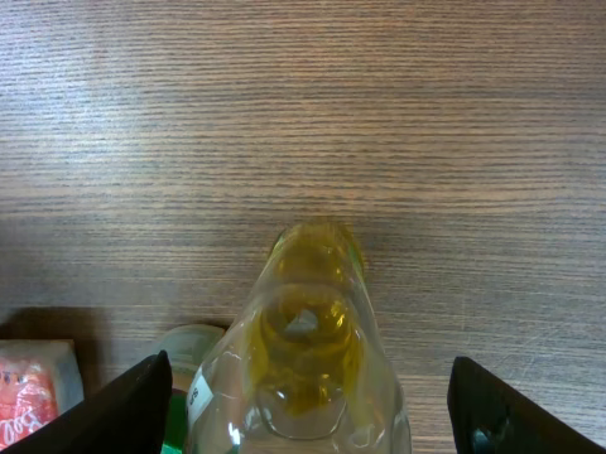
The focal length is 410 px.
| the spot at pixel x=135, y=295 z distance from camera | 209 mm |
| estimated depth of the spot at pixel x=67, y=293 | 211 mm |
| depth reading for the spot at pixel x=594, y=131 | 179 mm |
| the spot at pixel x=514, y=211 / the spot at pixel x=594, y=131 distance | 48 mm |
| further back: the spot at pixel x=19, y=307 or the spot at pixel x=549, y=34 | The spot at pixel x=19, y=307 |
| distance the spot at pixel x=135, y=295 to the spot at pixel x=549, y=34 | 228 mm |
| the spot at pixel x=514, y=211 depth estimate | 188 mm |
